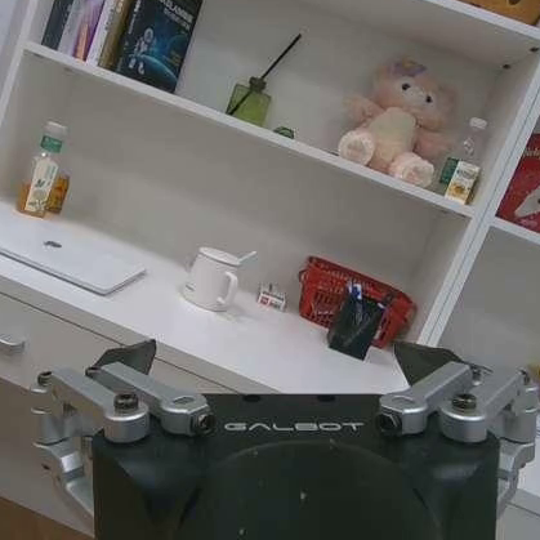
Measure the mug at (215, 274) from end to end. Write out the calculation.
Physical size ≈ 10.4 cm
Edge pixels: (201, 307), (225, 253)
Size in pixels = √((225 - 201)² + (307 - 253)²) = 59 px
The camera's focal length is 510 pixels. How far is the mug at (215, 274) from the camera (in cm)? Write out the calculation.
Depth = focal length · physical size / size in pixels = 510 · 10.4 / 59 = 89.9 cm
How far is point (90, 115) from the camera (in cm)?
123.2
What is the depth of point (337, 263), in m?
1.202
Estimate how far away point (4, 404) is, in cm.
122.7
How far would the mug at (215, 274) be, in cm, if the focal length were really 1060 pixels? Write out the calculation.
Depth = focal length · physical size / size in pixels = 1060 · 10.4 / 59 = 186.8 cm
